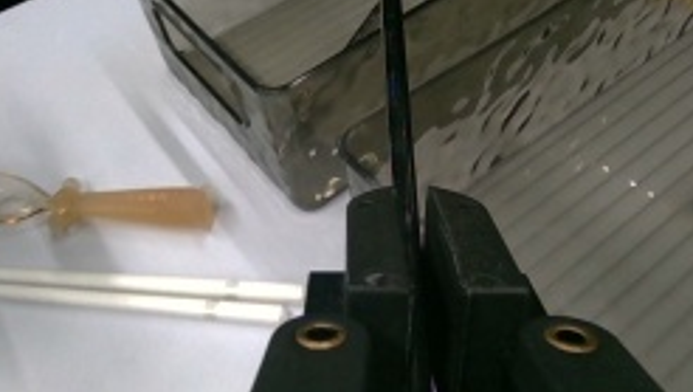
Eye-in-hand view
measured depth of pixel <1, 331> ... 263mm
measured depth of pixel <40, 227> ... 296mm
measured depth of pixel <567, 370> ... 63mm
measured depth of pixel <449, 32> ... 259mm
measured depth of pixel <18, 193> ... 302mm
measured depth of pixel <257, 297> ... 256mm
